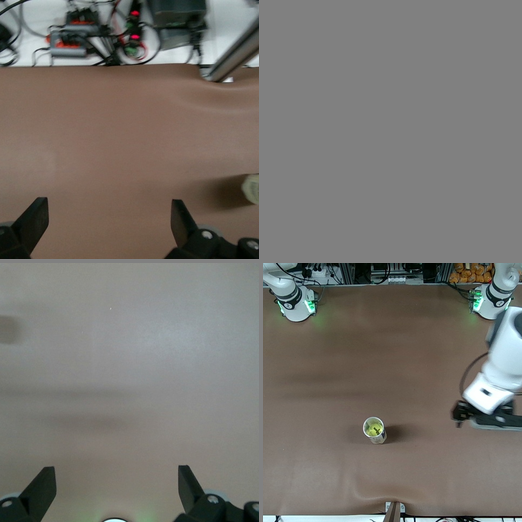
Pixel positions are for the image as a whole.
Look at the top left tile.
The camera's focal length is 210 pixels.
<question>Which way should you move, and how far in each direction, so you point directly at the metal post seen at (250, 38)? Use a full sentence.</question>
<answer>Before approaching the metal post seen at (250, 38), the arm must first move 23.1 cm right and 20.6 cm up.</answer>
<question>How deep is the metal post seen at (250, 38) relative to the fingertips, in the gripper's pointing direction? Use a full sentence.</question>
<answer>Depth-wise, along the approach, the metal post seen at (250, 38) lies in front of the fingers by 21.4 cm.</answer>
